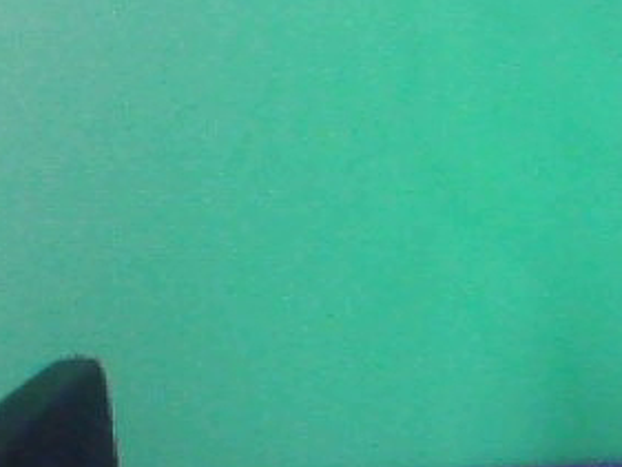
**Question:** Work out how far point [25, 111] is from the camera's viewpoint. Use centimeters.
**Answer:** 36 cm.

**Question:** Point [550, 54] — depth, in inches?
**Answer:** 13 in.

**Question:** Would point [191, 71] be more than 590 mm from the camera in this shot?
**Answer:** No.

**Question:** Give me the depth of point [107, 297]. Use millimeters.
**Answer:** 343 mm.

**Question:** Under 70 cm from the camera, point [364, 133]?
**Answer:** Yes.

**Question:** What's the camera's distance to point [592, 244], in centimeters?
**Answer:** 32 cm.

